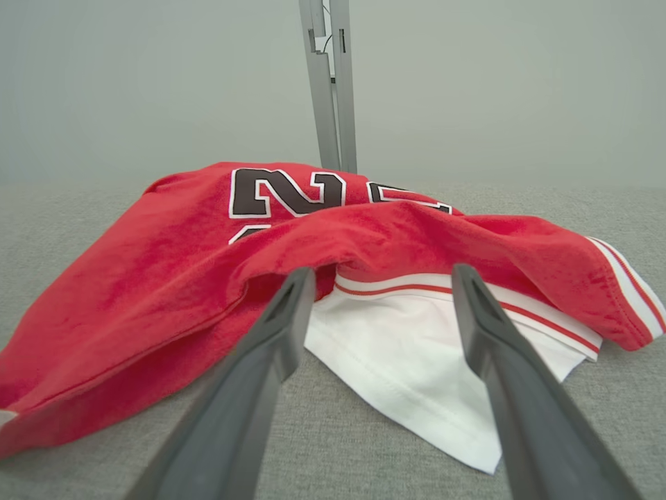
Operator: Estimate depth: the grey post near (324, 84).
a. 14.1 inches
b. 24.4 inches
Robot: b
Operator: I want to know how far the surface at (586, 38) is from the camera.
a. 19.0 inches
b. 32.7 inches
Robot: a
Operator: The jersey near (259, 257) to the grey post near (324, 84), how far?
a. 31.8 inches
b. 20.6 inches
Robot: b
Operator: What's the distance from my viewpoint to the white fabric near (412, 347)?
a. 13.2 inches
b. 3.7 inches
c. 2.0 inches
d. 7.0 inches
Robot: d
Operator: Does the gap between the lens and the jersey near (259, 257) exceed 14 inches?
a. No
b. Yes
Robot: a
Operator: How far away does the surface at (291, 78) sit from the point where this was shot?
a. 81.0 inches
b. 44.7 inches
c. 24.6 inches
Robot: c
